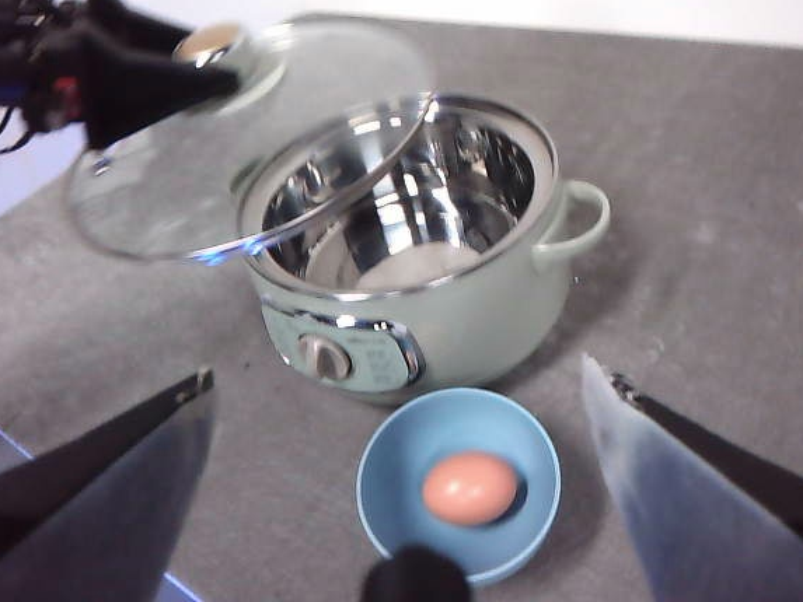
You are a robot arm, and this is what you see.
* **left-right and up-down from the tool axis to the egg at pixel (471, 487):** 4.0 centimetres right, 19.2 centimetres down
* **EE-frame vertical error the blue plate at pixel (384, 468):** 19.4 centimetres down
* **the lid at pixel (187, 170) from gripper fingertips:** 35.3 centimetres
* **remaining end effector advance to the egg at pixel (471, 487):** 19.2 centimetres
* **the blue plate at pixel (384, 468) left-right offset relative to the gripper:** 1.3 centimetres left
